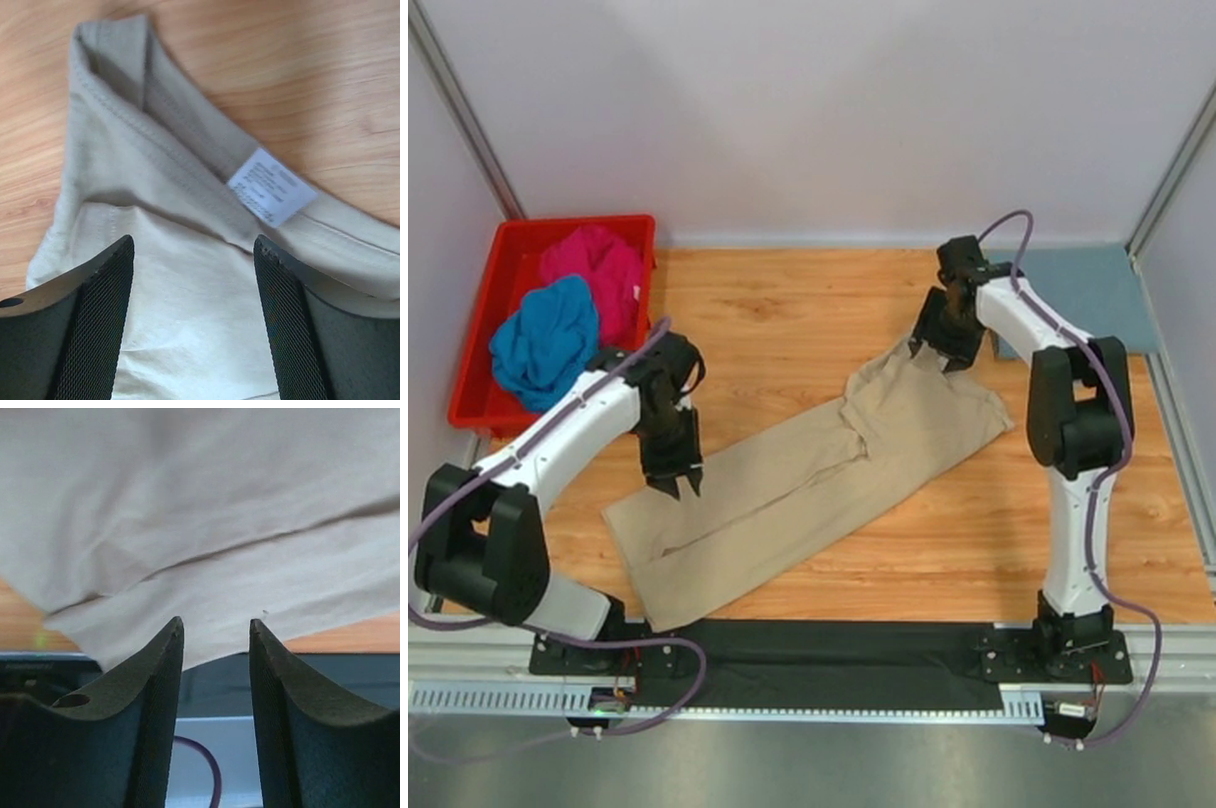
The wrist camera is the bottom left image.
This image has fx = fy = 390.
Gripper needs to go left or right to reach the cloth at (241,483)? right
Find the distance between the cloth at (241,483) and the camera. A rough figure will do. 19 cm
